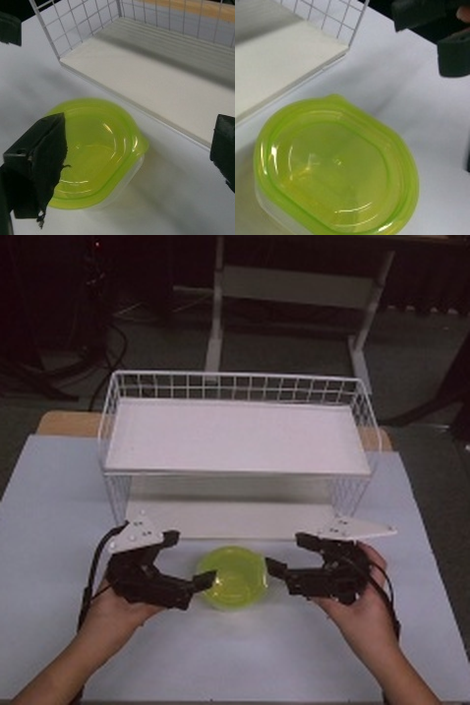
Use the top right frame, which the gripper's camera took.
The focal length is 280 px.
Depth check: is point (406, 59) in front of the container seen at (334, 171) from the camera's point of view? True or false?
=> false
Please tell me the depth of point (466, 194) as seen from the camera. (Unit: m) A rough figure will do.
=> around 0.29 m
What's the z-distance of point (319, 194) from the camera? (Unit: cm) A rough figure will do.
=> around 16 cm
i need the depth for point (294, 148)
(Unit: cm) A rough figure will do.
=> around 18 cm
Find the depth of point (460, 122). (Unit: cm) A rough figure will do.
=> around 37 cm
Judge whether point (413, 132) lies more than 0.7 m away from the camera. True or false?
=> false
